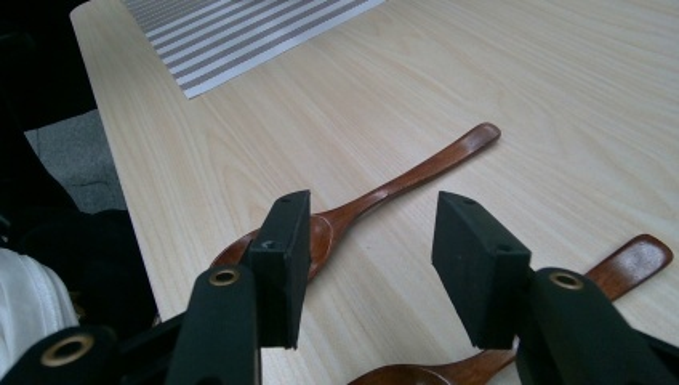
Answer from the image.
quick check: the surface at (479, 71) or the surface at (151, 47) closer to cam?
the surface at (479, 71)
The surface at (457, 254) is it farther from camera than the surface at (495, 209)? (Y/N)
N
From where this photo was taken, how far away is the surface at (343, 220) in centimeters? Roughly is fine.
18 centimetres
